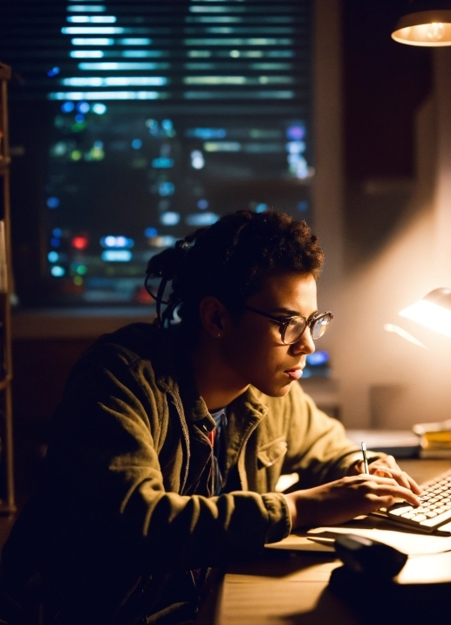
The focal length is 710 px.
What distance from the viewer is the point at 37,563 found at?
1.37 meters

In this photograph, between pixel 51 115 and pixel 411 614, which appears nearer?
pixel 411 614

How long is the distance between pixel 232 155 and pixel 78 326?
3.49 feet

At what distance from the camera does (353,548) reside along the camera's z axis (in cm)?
109

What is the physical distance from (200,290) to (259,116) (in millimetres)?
1980

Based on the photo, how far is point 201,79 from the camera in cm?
330

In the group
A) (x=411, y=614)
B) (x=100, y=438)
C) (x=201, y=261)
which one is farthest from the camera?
(x=201, y=261)

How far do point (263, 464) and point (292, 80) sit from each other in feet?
7.21

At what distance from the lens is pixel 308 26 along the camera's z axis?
326 cm

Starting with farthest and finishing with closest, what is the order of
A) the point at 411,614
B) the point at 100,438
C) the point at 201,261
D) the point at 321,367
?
the point at 321,367 → the point at 201,261 → the point at 100,438 → the point at 411,614

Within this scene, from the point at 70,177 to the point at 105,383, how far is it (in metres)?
2.24

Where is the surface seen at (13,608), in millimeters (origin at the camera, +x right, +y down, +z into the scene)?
(-407, 569, 1359)

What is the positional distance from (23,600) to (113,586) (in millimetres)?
199

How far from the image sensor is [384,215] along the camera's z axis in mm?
3056

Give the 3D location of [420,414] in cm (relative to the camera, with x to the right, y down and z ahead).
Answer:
(78, 41, 284)

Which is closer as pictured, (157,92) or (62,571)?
(62,571)

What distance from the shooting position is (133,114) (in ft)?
10.8

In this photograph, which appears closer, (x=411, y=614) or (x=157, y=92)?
(x=411, y=614)

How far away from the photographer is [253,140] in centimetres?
334

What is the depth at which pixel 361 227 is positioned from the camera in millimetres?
3118

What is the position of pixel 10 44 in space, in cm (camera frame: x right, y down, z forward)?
(-98, -122, 329)

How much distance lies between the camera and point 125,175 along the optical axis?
3334 mm

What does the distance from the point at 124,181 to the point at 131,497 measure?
93.5 inches
